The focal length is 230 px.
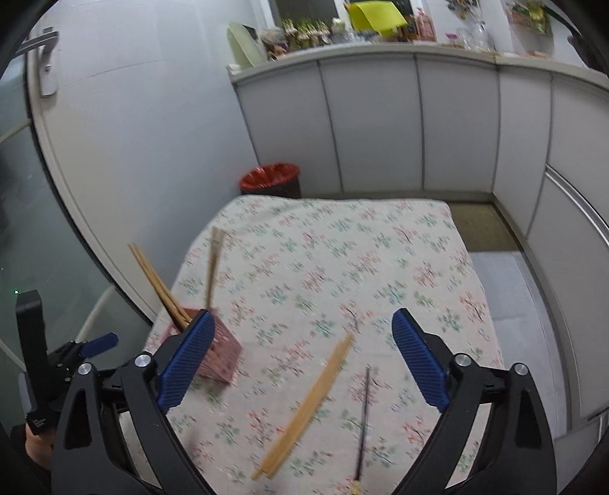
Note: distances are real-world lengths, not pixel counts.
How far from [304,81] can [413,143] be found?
0.536 metres

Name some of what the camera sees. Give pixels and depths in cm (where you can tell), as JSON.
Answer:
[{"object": "loose wooden chopsticks", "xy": [308, 407], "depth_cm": 24.8}, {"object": "black chopstick", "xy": [364, 415], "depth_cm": 22.7}, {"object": "glass door", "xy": [32, 203]}, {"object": "basket", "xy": [223, 354], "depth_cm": 29.2}]

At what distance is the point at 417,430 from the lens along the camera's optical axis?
0.622ft

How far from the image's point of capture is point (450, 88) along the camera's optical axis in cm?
64.9

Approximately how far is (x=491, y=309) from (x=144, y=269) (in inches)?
34.98

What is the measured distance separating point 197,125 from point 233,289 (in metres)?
0.620

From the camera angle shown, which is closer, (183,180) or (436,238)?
(436,238)

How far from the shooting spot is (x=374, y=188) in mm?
1064

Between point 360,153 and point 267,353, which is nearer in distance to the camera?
point 267,353

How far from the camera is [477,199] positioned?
939mm

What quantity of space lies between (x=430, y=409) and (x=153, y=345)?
1.554ft

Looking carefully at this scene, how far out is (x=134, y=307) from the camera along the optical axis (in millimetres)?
373

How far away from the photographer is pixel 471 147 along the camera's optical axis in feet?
2.567

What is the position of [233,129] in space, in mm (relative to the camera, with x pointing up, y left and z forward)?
(521, 307, 895)

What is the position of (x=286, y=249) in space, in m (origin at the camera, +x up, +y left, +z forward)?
(-0.001, 0.039, 0.500)

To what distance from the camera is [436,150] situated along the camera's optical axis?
856 mm

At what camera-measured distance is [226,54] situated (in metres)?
0.752

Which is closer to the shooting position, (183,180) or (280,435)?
(280,435)
